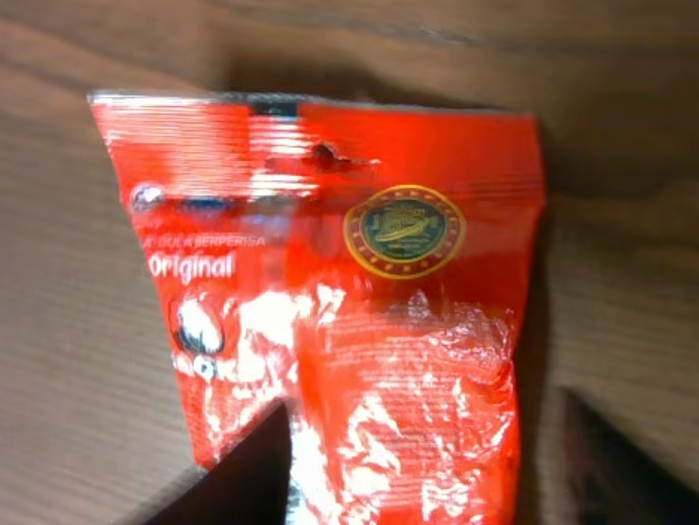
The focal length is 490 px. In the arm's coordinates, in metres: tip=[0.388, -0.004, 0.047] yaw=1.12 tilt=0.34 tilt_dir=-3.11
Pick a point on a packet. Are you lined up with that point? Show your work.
Packet: at (336, 215)
Where the gripper would land: (432, 383)
Gap right in the image: about -0.025 m
Gap up in the image: about 0.041 m
Image right, in the arm's axes = (cos(yaw), sin(yaw)) = (cos(1.12), sin(1.12)) = (0.436, 0.900)
Image up, in the arm's axes = (-sin(yaw), cos(yaw)) = (-0.900, 0.436)
Move = gap right * image right + gap up * image up = -0.025 * (0.436, 0.900) + 0.041 * (-0.900, 0.436) = (-0.048, -0.005) m
Target = tip + move = (0.388, -0.004) + (-0.048, -0.005) = (0.340, -0.009) m
Length of the move = sqrt((-0.048)^2 + (-0.005)^2) = 0.048 m
Lined up (within 0.02 m)? 0.048 >= 0.02, so no
